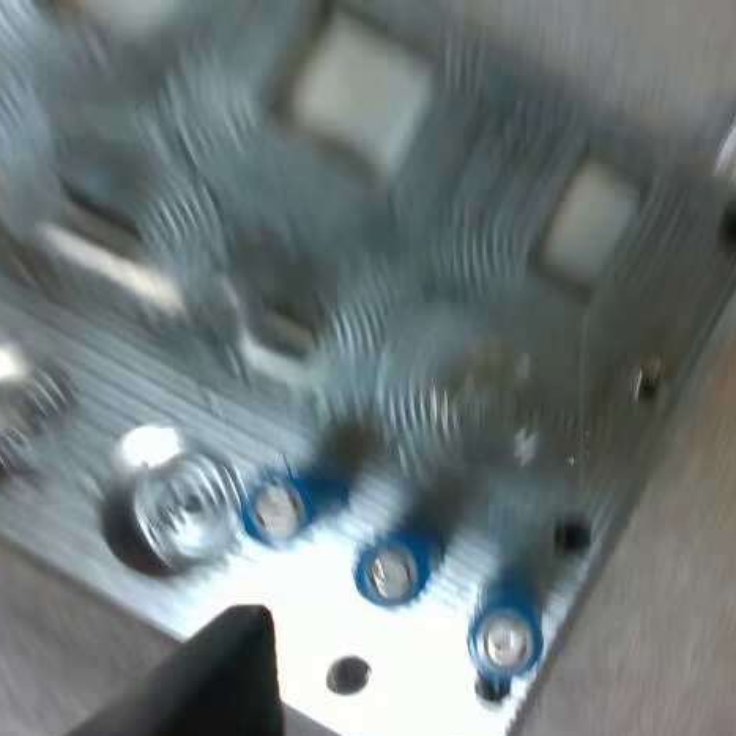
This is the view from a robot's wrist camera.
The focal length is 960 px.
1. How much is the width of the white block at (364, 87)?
3.5 centimeters or so.
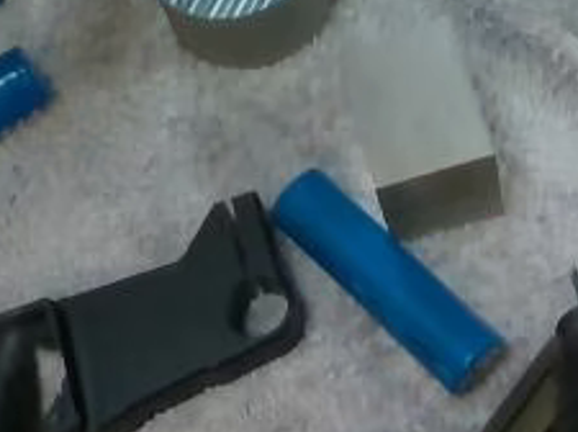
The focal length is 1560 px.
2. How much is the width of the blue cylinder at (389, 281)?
1.7 centimeters or so.
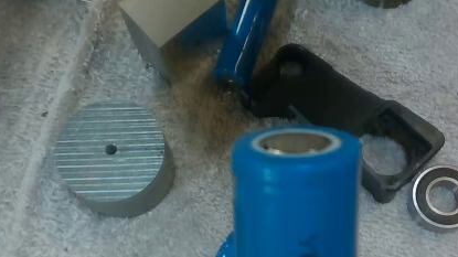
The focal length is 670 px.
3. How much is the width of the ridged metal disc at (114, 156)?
4.8 centimeters or so.
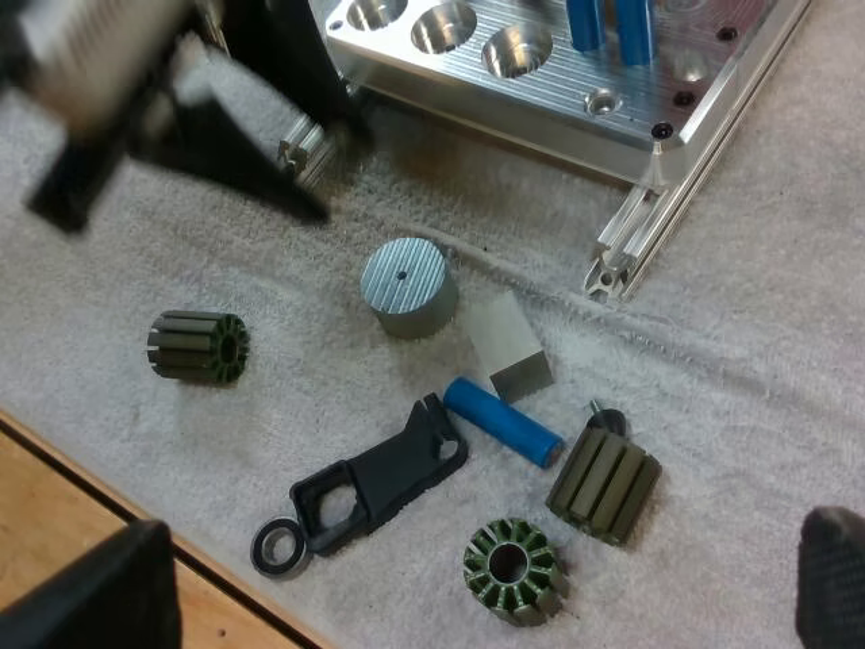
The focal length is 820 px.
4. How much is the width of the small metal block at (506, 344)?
2.9 centimeters or so.
